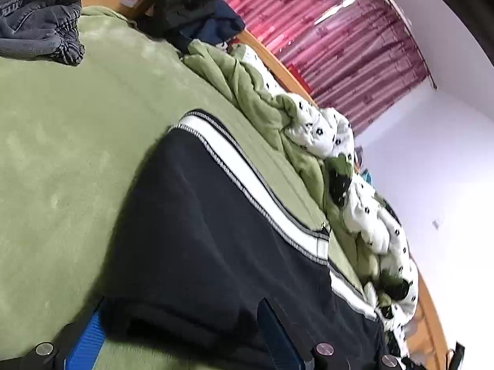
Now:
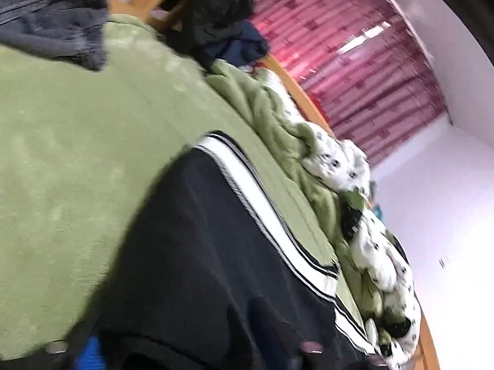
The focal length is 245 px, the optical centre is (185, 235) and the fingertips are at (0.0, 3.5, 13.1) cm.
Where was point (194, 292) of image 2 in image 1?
[187, 259]
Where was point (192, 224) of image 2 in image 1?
[181, 197]
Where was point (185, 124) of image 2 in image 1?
[167, 106]
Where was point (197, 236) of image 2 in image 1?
[186, 208]
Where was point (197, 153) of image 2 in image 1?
[180, 132]
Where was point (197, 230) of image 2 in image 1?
[186, 202]
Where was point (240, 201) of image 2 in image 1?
[225, 174]
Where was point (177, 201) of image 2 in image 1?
[164, 177]
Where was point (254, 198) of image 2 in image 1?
[239, 170]
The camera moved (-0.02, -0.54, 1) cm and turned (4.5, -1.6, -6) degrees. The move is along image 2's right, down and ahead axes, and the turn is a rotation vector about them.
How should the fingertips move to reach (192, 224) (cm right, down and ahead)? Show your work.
In image 1: (181, 197)
Lens distortion: small
With the camera's turn undone = (181, 197) rotated by (-4.5, 1.6, 6) degrees = (191, 217)
Parallax in y = 217 - 224 = -7 px, too small to triangulate
Depth by eye ≈ 14.0 cm
Right of the camera = (x - centre x) · depth / focal length = (192 - 185) · 14.0 / 245 = 0.4 cm
Down from the camera = (y - centre y) · depth / focal length = (224 - 235) · 14.0 / 245 = -0.6 cm
Offset = (right, down, depth) - fingertips = (0.4, -0.6, 14.0) - (0.0, 3.5, 13.1) = (0.4, -4.1, 0.9) cm
Between the fingers? no
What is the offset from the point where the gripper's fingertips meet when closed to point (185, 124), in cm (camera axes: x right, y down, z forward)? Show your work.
In image 1: (167, 106)
Lens distortion: too large to triangulate
Depth by eye ≈ 29.9 cm
Right of the camera ≈ 0.1 cm
Down from the camera ≈ -14.6 cm
Offset = (right, down, depth) - fingertips = (0.1, -14.6, 29.9) - (0.0, 3.5, 13.1) = (0.1, -18.1, 16.8) cm
Between the fingers? no
